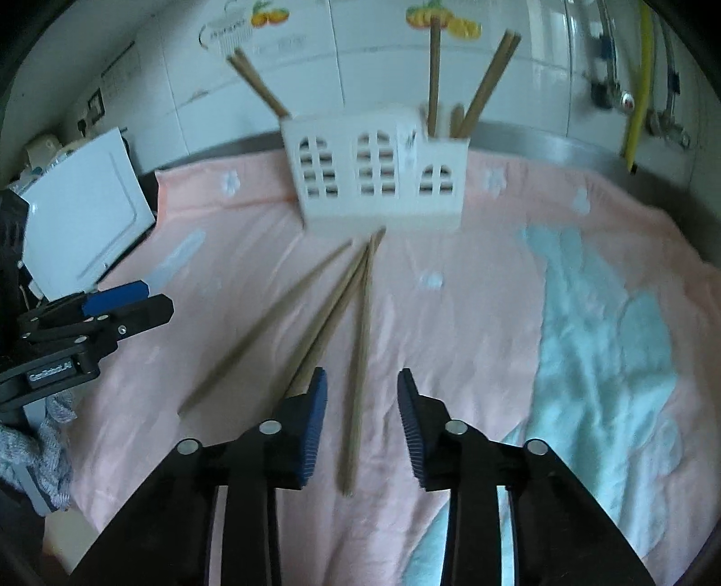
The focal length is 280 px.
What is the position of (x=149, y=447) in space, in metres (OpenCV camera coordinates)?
(-0.166, 0.111, 0.150)

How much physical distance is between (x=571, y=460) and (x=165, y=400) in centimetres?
30.3

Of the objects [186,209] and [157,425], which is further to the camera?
[186,209]

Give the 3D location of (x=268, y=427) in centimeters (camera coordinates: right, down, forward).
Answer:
(-2.8, 3.7, 7.7)

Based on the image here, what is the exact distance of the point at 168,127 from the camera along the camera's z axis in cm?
36.8

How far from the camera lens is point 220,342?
0.219 meters

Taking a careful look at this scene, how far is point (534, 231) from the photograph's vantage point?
29.1cm

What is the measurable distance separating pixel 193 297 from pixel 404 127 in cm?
27.9

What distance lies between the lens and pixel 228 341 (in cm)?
21.8

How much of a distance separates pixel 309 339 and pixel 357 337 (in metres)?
0.037

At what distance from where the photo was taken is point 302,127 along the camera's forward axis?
23.0cm

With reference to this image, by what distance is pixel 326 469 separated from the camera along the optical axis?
0.142 metres

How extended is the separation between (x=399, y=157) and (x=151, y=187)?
569 mm

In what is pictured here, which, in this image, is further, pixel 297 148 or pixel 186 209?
pixel 186 209

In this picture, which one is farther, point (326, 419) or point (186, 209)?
point (186, 209)

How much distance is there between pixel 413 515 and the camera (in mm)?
117

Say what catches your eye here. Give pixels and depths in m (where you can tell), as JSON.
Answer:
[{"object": "yellow hose", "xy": [646, 64]}, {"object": "white board", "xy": [86, 212]}, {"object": "pink towel", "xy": [473, 316], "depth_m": 0.211}, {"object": "white slotted utensil holder", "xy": [383, 176], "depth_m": 0.260}]

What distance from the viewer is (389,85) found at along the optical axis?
0.289m
